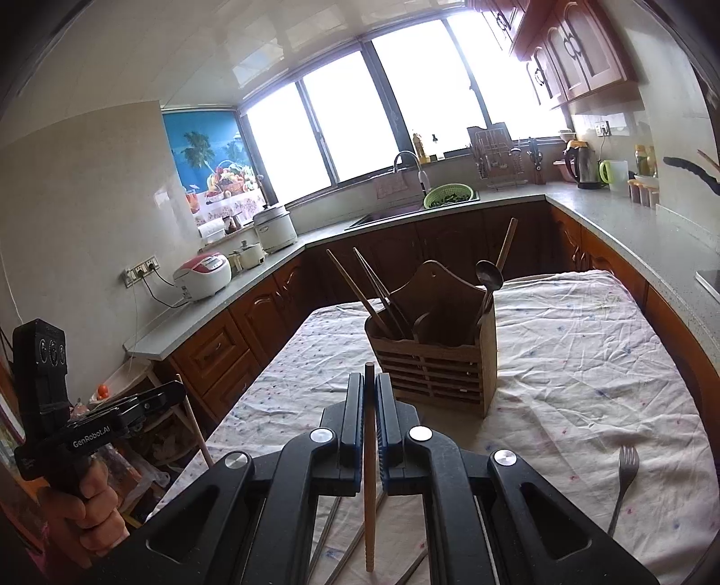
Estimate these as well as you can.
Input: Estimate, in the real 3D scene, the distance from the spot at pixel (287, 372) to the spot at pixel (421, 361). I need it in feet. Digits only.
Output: 1.1
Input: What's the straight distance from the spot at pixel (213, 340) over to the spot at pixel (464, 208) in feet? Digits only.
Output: 4.3
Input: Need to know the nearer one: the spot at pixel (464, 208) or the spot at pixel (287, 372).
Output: spot at pixel (287, 372)
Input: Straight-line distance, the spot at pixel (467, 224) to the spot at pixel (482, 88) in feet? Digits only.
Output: 4.0
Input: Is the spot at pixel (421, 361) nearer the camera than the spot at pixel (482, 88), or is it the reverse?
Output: spot at pixel (421, 361)
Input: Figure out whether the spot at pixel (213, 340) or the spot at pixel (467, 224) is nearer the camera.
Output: spot at pixel (213, 340)
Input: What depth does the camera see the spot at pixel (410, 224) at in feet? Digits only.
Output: 4.6
